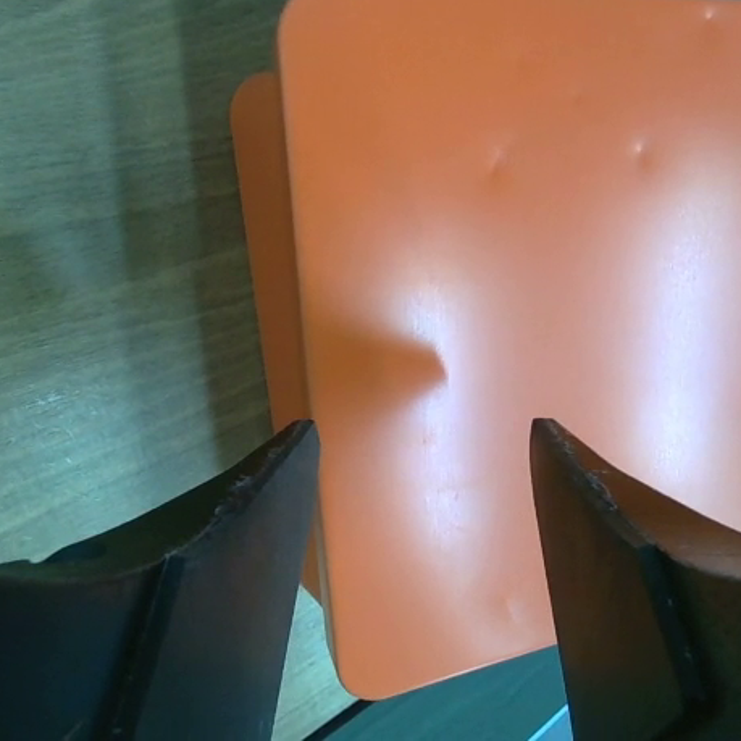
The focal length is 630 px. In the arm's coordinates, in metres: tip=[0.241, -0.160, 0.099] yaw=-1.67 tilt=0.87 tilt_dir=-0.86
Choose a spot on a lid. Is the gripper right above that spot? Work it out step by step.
Lid: pixel (633, 257)
Going straight down, the gripper lands at: (376, 411)
Error right in the image ≈ 0.081 m
Error up in the image ≈ 0.034 m
Image right, in the arm's axes = (cos(yaw), sin(yaw)) = (cos(-1.67), sin(-1.67)) = (-0.099, -0.995)
Image up, in the arm's axes = (-sin(yaw), cos(yaw)) = (0.995, -0.099)
Move = error right × image right + error up × image up = 0.081 × (-0.099, -0.995) + 0.034 × (0.995, -0.099) = (0.026, -0.084) m
New position = tip + move = (0.241, -0.160) + (0.026, -0.084) = (0.267, -0.244) m
Distance to move = √(0.026² + (-0.084)²) = 0.088 m
Lined up (within 0.02 m)? 0.088 ≥ 0.02, so no
